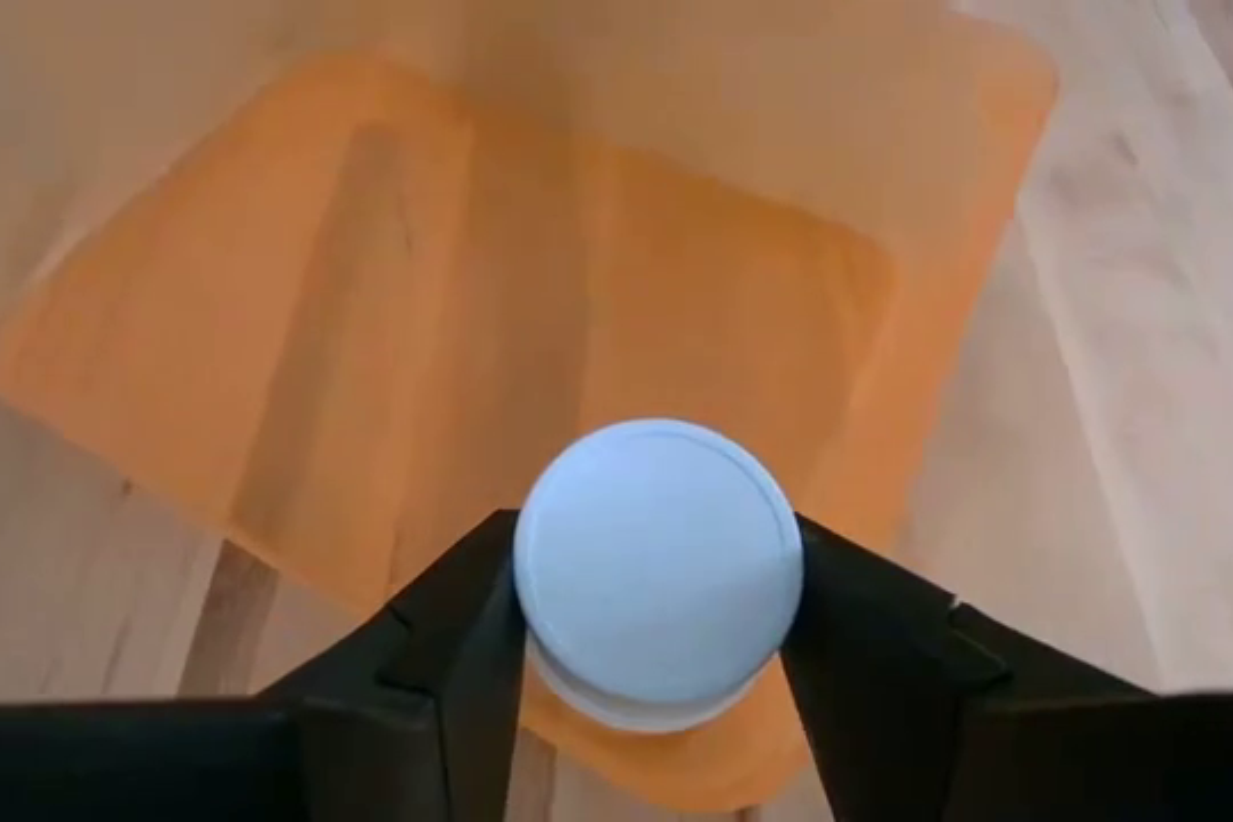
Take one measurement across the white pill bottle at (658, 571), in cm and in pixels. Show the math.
Actual size ≈ 4.0 cm
Edges: (658, 421), (658, 734)
Size in the image = 734 - 421 = 313 px
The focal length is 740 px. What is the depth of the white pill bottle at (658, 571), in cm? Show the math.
Distance = focal length · actual size / size in the image = 740 · 4.0 / 313 = 9.5 cm
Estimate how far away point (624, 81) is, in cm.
23.3
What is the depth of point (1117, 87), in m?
0.262
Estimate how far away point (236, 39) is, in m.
0.247
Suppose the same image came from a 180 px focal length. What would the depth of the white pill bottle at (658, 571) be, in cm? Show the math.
Distance = focal length · actual size / size in the image = 180 · 4.0 / 313 = 2.3 cm
